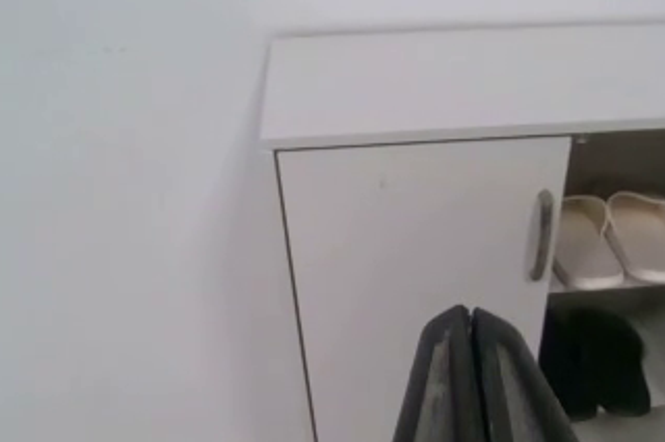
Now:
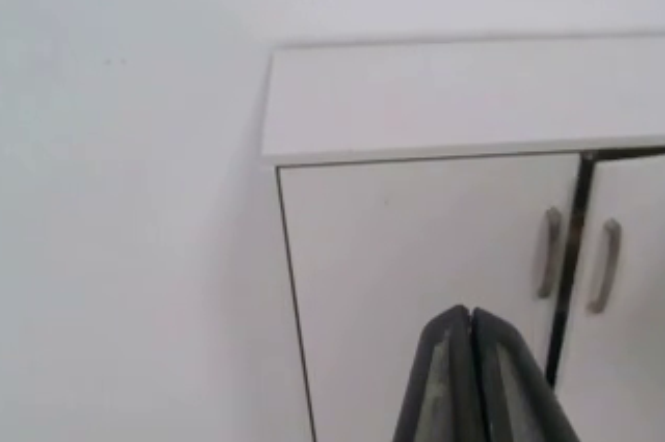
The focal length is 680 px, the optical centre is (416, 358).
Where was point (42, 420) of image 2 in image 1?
[44, 408]
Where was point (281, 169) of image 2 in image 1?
[279, 152]
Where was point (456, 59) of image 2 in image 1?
[450, 47]
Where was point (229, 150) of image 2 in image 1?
[228, 138]
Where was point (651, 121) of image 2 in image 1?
[641, 105]
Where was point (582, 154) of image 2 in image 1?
[575, 138]
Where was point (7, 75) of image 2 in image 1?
[8, 65]
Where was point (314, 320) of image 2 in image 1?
[313, 303]
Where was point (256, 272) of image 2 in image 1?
[255, 260]
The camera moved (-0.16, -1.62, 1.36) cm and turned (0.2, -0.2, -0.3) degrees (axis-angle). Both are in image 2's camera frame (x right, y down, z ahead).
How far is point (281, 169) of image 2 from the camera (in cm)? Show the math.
Same point in image 1: (279, 152)
Lens distortion: small
Corrected for the turn = (279, 152) rotated by (-0.2, 0.2, 0.3) degrees = (283, 154)
Parallax in y = 154 - 169 = -15 px
Pixels from centre = 154 - 358 = -204 px
Depth = (focal length × move down - pixels from centre × move ahead) / parallax = (680 × (-1.62) - (-204) × 1.36) / (-15) = (-1101.6 - (-277.44)) / (-15) = -824.16 / (-15) = 54.9 cm
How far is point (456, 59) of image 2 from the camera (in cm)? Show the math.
Same point in image 1: (450, 47)
Lens distortion: small
Corrected for the turn = (450, 47) rotated by (-0.2, 0.2, 0.3) degrees = (454, 50)
Parallax in y = 50 - 59 = -9 px, too small to triangulate
Estimated depth ≈ 73.3 cm
